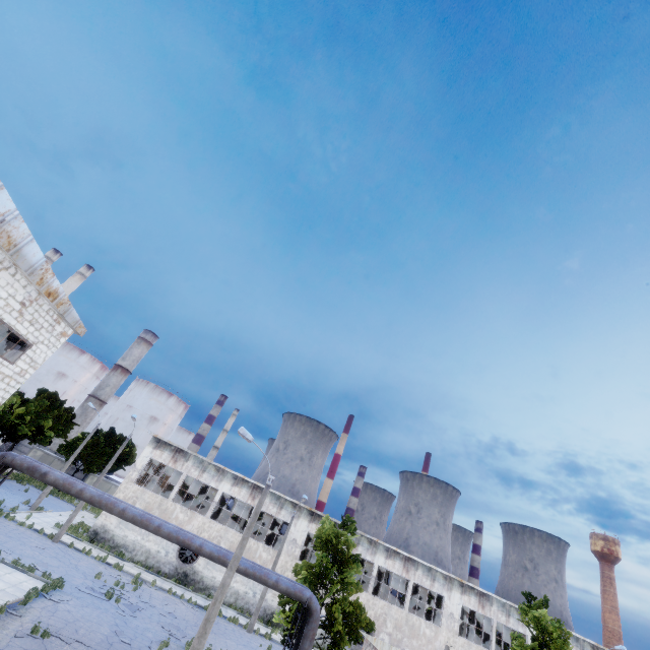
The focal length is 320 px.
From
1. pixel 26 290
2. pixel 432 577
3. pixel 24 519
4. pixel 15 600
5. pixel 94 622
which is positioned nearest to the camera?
pixel 26 290

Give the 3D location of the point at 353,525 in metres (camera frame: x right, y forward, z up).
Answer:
(1.72, 19.31, -11.92)

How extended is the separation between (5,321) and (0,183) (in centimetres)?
542

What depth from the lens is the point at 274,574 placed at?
632 inches

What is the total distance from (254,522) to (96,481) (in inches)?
866

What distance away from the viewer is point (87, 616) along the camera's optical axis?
673 inches

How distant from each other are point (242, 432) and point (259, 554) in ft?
78.8

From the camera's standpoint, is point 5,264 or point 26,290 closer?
point 5,264

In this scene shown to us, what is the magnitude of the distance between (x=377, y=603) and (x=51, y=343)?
3670 cm

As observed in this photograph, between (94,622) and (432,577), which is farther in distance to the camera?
(432,577)

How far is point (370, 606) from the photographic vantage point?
3216 centimetres

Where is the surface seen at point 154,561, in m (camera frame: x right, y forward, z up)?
(-15.58, 29.77, -21.63)

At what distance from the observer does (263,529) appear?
5419 centimetres

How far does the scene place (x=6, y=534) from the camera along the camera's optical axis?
74.3 feet

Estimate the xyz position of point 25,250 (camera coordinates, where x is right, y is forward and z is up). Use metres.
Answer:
(-10.53, 11.45, 2.63)

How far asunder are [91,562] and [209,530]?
382 inches

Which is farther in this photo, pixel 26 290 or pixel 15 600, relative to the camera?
pixel 15 600

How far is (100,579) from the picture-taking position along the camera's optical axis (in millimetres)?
22219

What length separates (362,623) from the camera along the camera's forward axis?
652 inches

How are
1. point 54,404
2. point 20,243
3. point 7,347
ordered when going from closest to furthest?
point 20,243 → point 54,404 → point 7,347

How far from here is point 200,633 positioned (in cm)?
1198

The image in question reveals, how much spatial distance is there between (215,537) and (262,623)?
8.21m

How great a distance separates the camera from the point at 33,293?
1288cm
